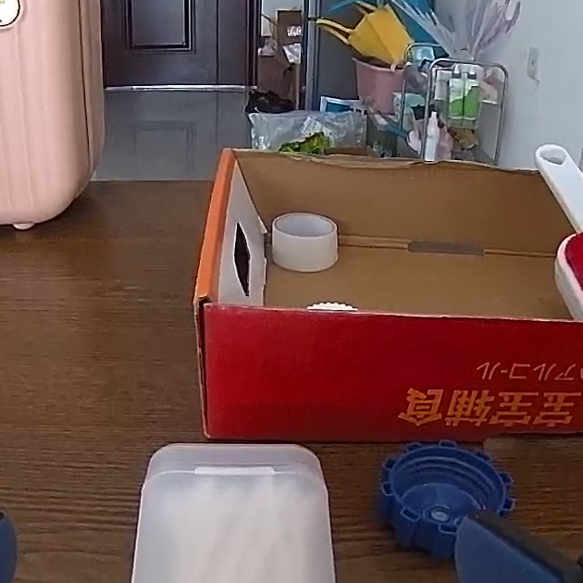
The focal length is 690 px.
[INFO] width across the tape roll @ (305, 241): 4.4 cm.
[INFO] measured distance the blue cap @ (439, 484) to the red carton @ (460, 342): 5.9 cm.
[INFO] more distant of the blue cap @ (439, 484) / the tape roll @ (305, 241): The tape roll.
